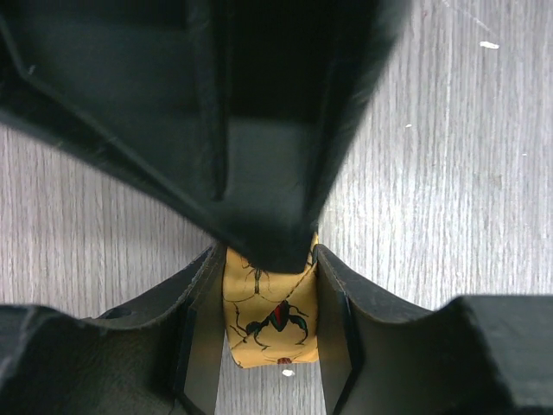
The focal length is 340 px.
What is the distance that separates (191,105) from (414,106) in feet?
0.443

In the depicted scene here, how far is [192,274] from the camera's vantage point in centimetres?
10.4

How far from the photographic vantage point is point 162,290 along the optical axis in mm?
91

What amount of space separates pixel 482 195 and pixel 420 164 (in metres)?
0.034

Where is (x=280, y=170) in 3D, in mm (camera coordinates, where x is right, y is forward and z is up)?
(1, 69, 8)

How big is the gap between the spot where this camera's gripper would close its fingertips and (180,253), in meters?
0.047

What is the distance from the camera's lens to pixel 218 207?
0.248 feet

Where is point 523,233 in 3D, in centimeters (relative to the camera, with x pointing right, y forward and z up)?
(11.9, 16.3, -1.2)

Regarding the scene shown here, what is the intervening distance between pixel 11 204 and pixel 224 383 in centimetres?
13.6

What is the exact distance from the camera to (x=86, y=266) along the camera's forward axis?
0.165 m

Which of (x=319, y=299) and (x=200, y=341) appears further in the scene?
(x=319, y=299)

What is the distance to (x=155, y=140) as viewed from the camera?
0.204 ft

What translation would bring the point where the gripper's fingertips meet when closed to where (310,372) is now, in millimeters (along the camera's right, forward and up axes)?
(20, 16, -62)

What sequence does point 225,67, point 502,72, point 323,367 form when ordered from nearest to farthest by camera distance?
point 225,67 → point 323,367 → point 502,72

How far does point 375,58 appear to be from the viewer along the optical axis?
45 mm

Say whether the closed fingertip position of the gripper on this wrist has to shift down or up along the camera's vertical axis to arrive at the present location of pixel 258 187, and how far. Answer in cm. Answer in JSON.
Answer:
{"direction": "up", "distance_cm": 2.3}

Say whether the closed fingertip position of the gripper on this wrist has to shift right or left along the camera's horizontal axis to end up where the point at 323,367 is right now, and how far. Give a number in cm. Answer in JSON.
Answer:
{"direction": "right", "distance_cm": 1.9}

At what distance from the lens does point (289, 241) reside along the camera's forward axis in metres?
0.086

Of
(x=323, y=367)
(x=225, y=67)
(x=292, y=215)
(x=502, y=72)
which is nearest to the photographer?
(x=225, y=67)

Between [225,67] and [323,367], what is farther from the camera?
[323,367]

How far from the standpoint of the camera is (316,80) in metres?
0.055

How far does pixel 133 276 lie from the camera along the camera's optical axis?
0.165 metres

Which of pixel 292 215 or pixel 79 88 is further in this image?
pixel 292 215

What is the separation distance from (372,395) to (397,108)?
13.3cm

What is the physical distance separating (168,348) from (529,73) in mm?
194

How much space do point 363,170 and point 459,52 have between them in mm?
73

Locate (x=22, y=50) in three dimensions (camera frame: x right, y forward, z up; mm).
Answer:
(-38, 50, 23)
